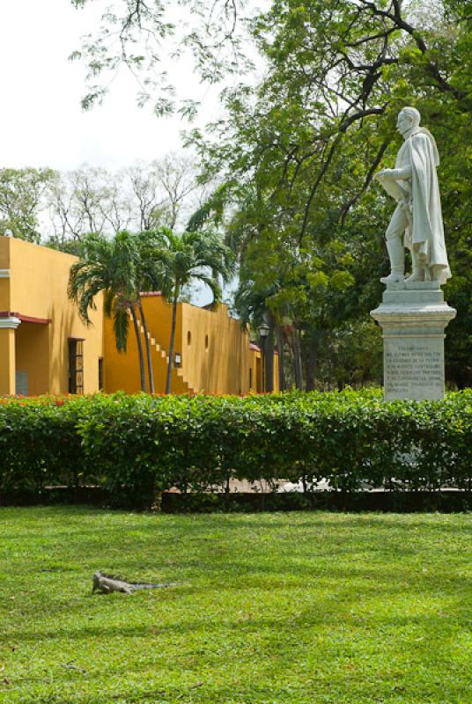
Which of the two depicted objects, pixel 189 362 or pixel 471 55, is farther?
pixel 189 362

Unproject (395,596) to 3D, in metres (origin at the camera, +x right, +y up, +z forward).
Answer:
(0.88, -1.34, 4.89)

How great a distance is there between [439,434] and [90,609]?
451 cm

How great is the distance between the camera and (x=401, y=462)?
8.36m

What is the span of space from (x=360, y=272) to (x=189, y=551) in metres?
22.4

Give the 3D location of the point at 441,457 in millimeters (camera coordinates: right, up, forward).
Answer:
(1936, -991, 8367)

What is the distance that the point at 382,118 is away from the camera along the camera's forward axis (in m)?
13.8

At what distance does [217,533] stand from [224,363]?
27.9 m

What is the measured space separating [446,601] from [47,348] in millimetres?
20787

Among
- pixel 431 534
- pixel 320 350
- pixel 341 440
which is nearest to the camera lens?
pixel 431 534

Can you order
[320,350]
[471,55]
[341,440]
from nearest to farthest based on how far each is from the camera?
[341,440] < [471,55] < [320,350]

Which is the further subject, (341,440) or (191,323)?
(191,323)

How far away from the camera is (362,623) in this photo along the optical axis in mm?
4359

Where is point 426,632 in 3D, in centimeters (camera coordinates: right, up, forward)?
(90, -133, 421)

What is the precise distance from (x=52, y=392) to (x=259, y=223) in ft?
37.1

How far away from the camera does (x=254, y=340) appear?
53.9 meters

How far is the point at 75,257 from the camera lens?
26906 mm

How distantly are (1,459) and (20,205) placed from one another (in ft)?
136

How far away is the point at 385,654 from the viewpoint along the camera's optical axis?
3916mm

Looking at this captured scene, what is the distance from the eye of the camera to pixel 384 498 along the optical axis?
27.8 ft

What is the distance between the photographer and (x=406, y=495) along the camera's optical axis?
27.7ft

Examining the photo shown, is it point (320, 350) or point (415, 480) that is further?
point (320, 350)

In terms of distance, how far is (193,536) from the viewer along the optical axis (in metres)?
6.84
